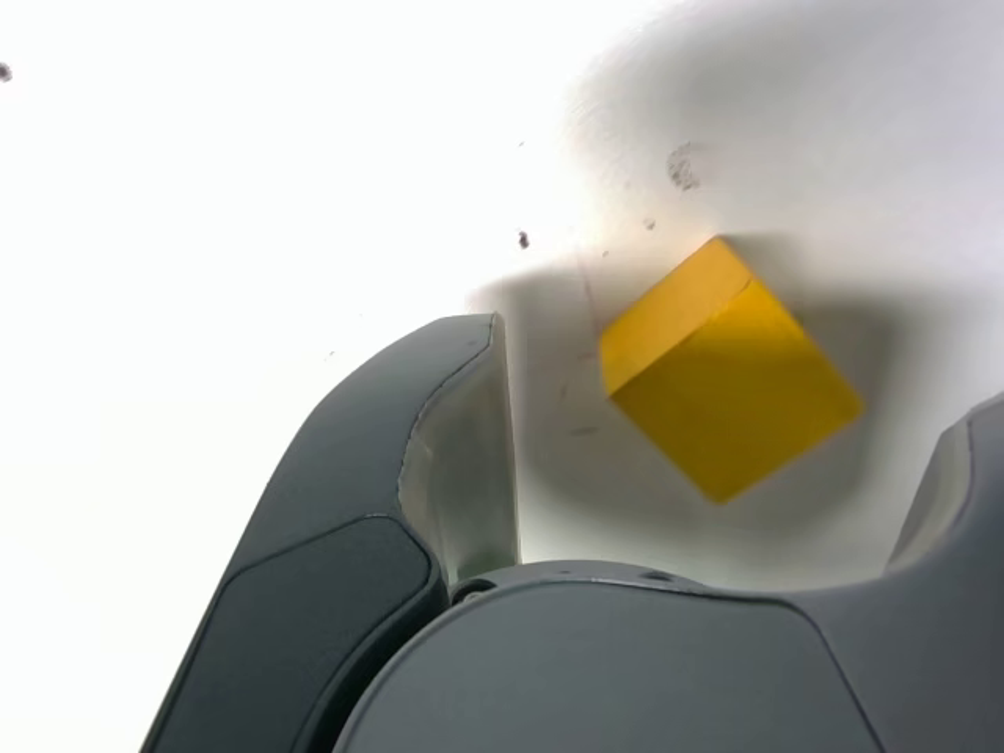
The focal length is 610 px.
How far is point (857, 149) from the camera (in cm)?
14.5
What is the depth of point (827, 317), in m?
0.163
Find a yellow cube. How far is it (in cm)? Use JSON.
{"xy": [725, 369], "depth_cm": 13.0}
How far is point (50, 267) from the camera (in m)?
0.179
